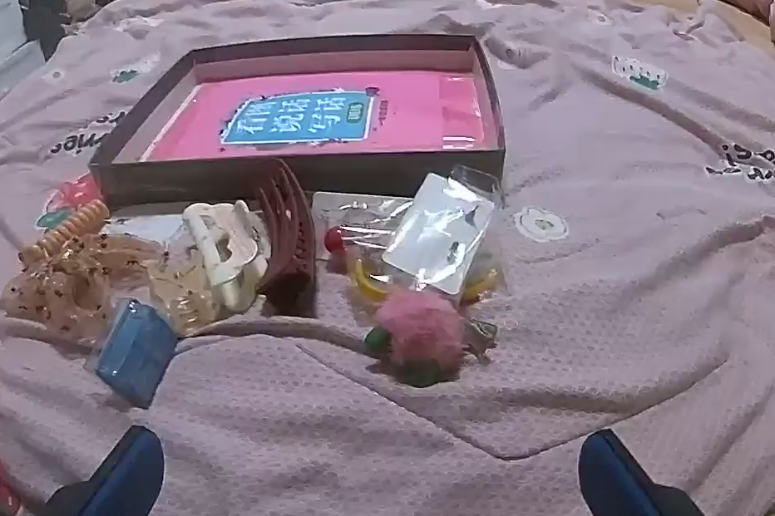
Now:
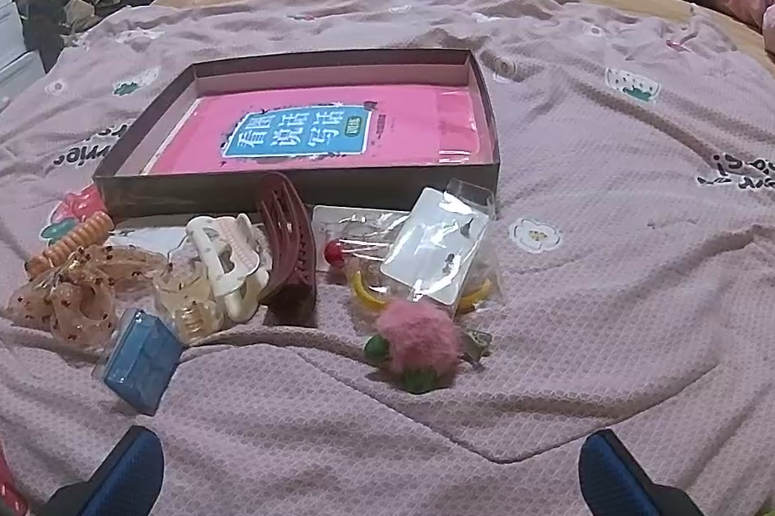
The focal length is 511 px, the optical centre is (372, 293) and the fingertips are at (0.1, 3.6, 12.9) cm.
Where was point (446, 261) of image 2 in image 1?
[450, 249]
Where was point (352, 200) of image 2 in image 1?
[353, 187]
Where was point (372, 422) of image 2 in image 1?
[372, 417]
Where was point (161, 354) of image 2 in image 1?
[155, 345]
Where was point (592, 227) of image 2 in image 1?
[599, 216]
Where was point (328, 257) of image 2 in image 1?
[328, 245]
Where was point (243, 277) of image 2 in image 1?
[240, 266]
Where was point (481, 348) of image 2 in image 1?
[486, 340]
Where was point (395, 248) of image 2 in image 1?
[398, 236]
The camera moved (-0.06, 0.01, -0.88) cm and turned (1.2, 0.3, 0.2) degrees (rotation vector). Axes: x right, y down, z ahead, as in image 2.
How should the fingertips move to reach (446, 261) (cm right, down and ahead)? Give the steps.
Same point in image 1: (450, 249)
Lens distortion: small
With the camera's turn undone = (450, 249) rotated by (-1.2, -0.3, -0.2) degrees = (447, 260)
Disparity in x = 447 − 446 = 1 px, too small to triangulate
Depth ≈ 25.6 cm
Right of the camera = (x − centre x) × depth ÷ focal length = (446 − 372) × 25.6 ÷ 511 = 3.7 cm
Down from the camera = (y − centre y) × depth ÷ focal length = (261 − 293) × 25.6 ÷ 511 = -1.6 cm
Offset = (right, down, depth) − fingertips = (3.7, -1.6, 25.6) − (0.1, 3.6, 12.9) = (3.6, -5.2, 12.7) cm
If I closed now, would that point be between the fingertips? no
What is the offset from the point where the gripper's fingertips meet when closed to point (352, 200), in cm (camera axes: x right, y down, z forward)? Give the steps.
Same point in image 1: (353, 187)
Lens distortion: small
With the camera's turn undone = (353, 187) rotated by (-1.2, -0.3, -0.2) degrees = (350, 198)
Disparity in x = 350 − 352 = -2 px, too small to triangulate
Depth ≈ 34.0 cm
Right of the camera = (x − centre x) × depth ÷ focal length = (352 − 372) × 34.0 ÷ 511 = -1.3 cm
Down from the camera = (y − centre y) × depth ÷ focal length = (200 − 293) × 34.0 ÷ 511 = -6.2 cm
Offset = (right, down, depth) − fingertips = (-1.3, -6.2, 34.0) − (0.1, 3.6, 12.9) = (-1.4, -9.8, 21.1) cm
If I closed now, would that point be between the fingertips? no
